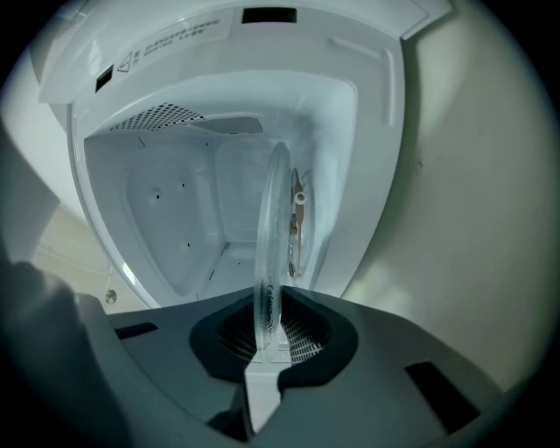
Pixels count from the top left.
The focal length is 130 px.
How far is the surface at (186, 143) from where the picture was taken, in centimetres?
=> That's 18.0 cm.
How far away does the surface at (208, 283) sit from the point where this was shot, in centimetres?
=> Looks like 25.5 cm.
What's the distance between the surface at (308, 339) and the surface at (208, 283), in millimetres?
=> I get 260 mm.
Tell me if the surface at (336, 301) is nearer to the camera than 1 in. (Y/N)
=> N.
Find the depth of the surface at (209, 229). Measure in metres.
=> It's 0.309 m away.
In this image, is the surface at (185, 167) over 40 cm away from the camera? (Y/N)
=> N.
